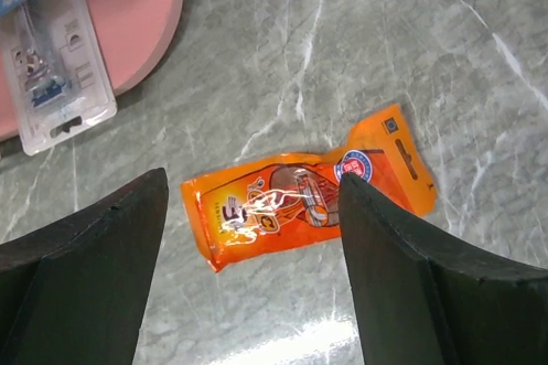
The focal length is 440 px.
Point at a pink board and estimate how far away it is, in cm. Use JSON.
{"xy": [136, 9], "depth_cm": 34.7}
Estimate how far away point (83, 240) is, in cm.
8.6
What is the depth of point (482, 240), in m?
0.280
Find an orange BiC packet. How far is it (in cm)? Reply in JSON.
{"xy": [270, 204], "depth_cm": 30.7}
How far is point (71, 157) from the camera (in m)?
0.397
